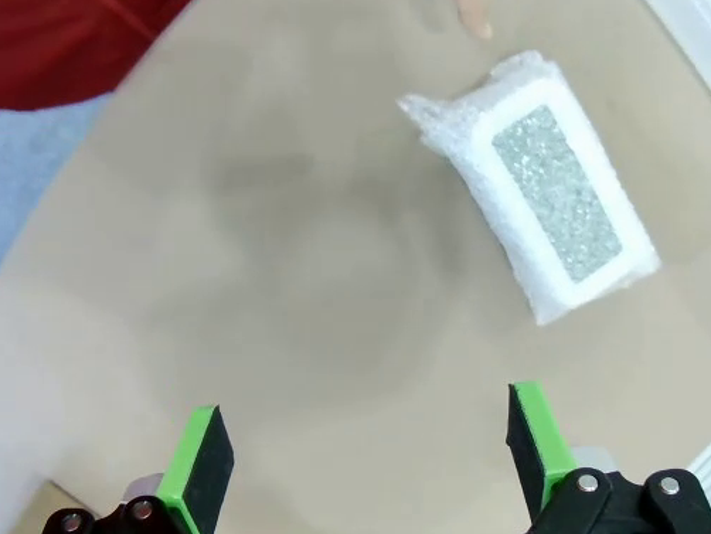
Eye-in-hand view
the spot at [548, 431] depth (from camera) (millimeters) = 114
distance the spot at [227, 91] to the spot at [412, 143] (millimeters) = 128
measured depth of the spot at [412, 143] (millimeters) = 331
lens-to-spot at [659, 298] distance (millimeters) = 365
